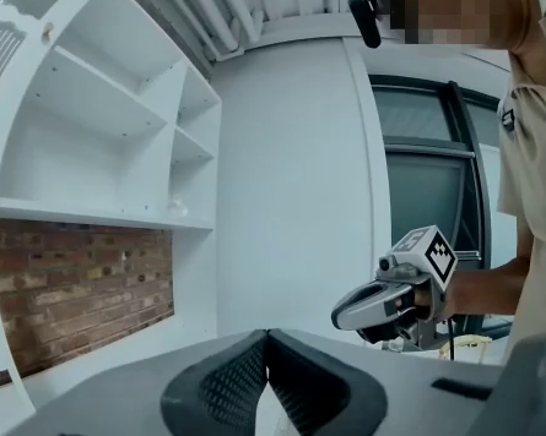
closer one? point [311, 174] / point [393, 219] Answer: point [311, 174]
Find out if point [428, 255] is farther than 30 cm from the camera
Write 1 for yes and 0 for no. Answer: 0
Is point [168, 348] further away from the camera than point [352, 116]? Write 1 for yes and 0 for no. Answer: 0
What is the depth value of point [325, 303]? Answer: 92.7 cm
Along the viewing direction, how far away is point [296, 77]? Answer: 116.4 cm
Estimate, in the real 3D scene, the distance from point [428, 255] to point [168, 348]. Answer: 87.2 cm
